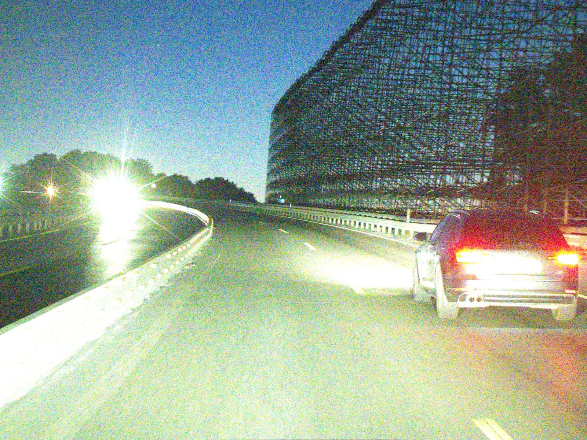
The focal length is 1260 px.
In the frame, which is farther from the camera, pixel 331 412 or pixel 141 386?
pixel 141 386

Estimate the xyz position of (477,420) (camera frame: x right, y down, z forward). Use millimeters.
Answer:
(1329, 1435, 9068)

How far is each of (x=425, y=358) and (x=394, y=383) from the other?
1.81 meters

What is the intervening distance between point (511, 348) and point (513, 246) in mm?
1503

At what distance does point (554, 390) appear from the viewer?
10702 millimetres

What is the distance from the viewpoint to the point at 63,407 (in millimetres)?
9389

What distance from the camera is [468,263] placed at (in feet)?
48.1

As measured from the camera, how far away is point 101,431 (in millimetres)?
8484

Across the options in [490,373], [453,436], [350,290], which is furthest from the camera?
[350,290]

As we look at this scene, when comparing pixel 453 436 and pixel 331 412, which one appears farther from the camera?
pixel 331 412

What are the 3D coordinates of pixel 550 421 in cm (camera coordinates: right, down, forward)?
(185, 144, 902)

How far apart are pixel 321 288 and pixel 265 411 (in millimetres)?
12698

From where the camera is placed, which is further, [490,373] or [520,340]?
[520,340]

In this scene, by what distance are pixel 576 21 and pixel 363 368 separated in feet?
135

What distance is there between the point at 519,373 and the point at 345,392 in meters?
2.14

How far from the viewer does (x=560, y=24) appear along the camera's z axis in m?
47.4

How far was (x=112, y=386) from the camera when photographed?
10469 mm

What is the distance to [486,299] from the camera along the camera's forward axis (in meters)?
14.6

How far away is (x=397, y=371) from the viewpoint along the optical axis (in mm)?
11613

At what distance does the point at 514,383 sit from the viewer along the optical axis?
35.8 ft

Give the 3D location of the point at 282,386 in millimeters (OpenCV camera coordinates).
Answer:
(-96, 1396, 10626)

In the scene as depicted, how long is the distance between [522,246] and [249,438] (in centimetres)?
717

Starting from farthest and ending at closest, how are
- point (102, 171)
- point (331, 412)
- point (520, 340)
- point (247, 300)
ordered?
point (102, 171) → point (247, 300) → point (520, 340) → point (331, 412)
